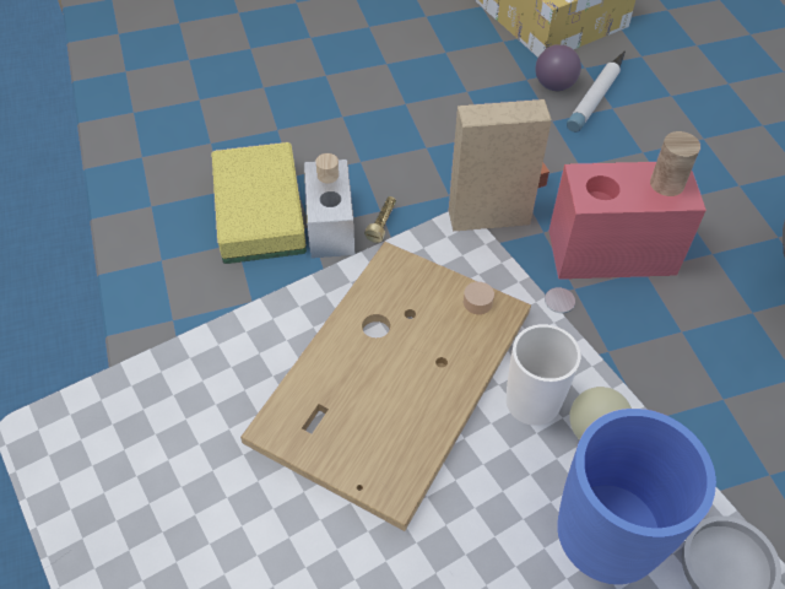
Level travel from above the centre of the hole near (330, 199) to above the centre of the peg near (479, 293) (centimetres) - 12.9 centimetres
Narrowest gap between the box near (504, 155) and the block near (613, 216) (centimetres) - 1.5 centimetres
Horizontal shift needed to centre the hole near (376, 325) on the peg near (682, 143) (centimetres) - 21.8 centimetres
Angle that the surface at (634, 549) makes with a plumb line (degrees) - 1°
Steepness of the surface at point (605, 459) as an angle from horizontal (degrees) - 87°
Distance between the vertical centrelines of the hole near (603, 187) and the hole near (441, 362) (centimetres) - 15.3 centimetres
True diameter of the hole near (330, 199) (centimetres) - 1.6 centimetres
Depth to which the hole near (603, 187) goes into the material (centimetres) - 1.6 centimetres
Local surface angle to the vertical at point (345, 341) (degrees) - 90°
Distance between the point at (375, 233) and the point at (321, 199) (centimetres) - 4.8 centimetres
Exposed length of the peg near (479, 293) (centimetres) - 1.1 centimetres
